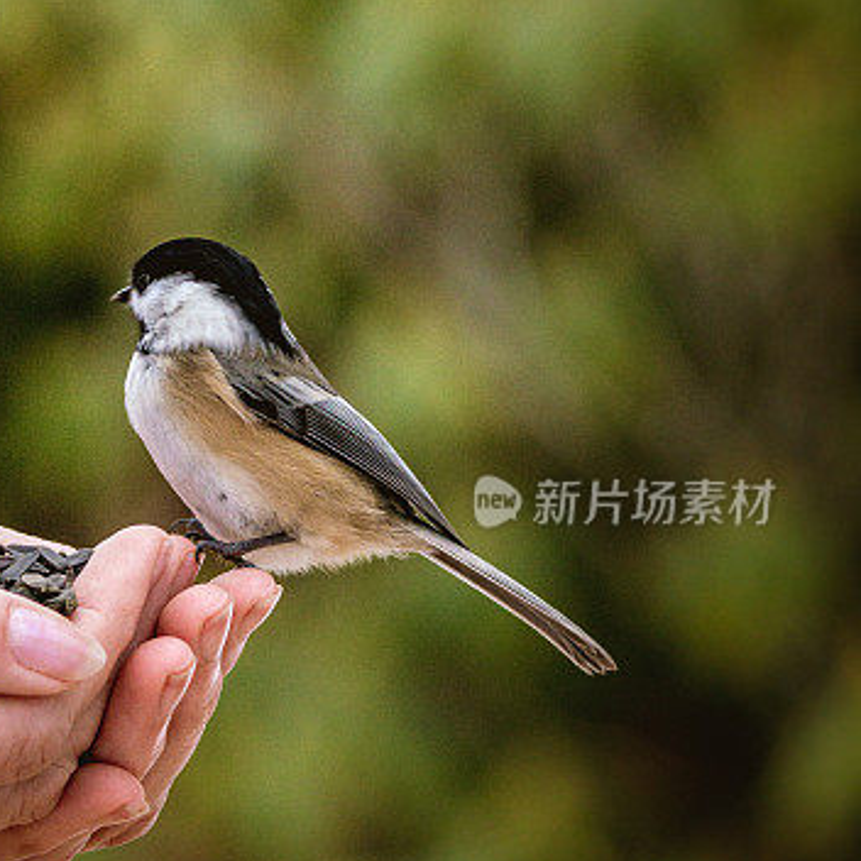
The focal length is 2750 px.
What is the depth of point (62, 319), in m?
0.74
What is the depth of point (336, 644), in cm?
74.5
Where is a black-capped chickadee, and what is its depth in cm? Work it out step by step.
Pixel: (284, 439)
Endpoints: (118, 292), (612, 668)
Size in the image = √((612 - 118)² + (668 - 292)²) = 621 px
True size ≈ 12.3 cm
Depth = focal length × true size / size in the image = 2750 × 12.3 / 621 = 54.5 cm
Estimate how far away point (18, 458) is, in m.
0.74
